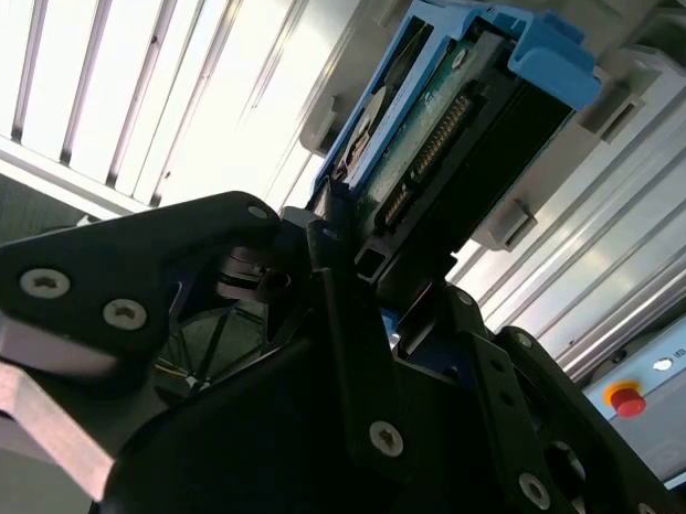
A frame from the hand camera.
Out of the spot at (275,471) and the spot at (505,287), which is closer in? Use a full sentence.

For the spot at (275,471) versus the spot at (505,287), closer to the camera is the spot at (275,471).

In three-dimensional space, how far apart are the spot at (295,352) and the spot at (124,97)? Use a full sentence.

The spot at (124,97) lies at a distance from the spot at (295,352) of about 0.340 metres.

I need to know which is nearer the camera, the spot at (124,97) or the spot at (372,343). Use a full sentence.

Of the spot at (124,97) and the spot at (372,343), the camera is closer to the spot at (372,343).

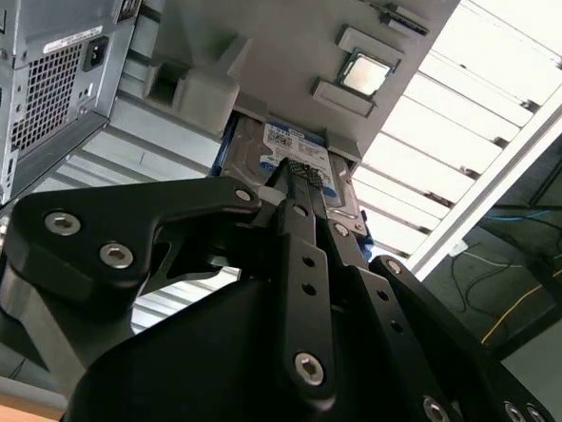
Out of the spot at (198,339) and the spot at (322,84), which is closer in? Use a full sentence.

For the spot at (198,339) versus the spot at (322,84), closer to the camera is the spot at (198,339).

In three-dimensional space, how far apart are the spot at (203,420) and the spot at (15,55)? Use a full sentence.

The spot at (15,55) lies at a distance from the spot at (203,420) of about 0.191 metres.

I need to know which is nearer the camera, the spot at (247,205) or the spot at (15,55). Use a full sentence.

Of the spot at (247,205) and the spot at (15,55), the camera is closer to the spot at (247,205).

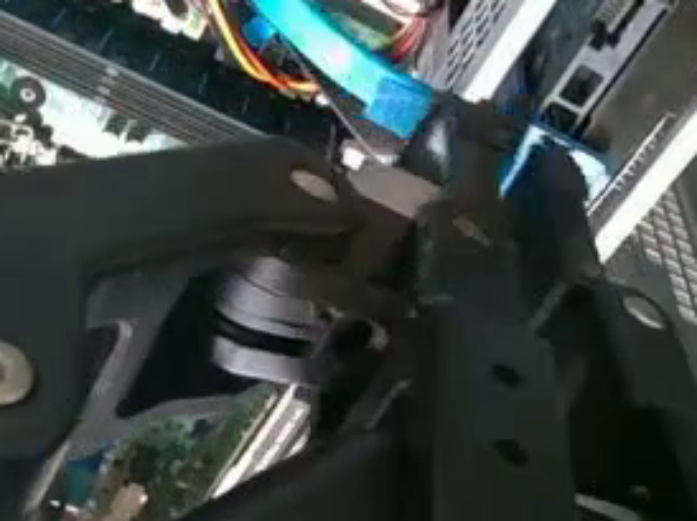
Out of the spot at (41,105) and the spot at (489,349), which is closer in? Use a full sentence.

For the spot at (41,105) versus the spot at (489,349), closer to the camera is the spot at (489,349).

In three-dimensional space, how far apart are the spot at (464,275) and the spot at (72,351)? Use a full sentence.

The spot at (72,351) lies at a distance from the spot at (464,275) of about 0.046 metres.

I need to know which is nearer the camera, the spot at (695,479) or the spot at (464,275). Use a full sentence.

Of the spot at (695,479) and the spot at (464,275), the camera is closer to the spot at (695,479).

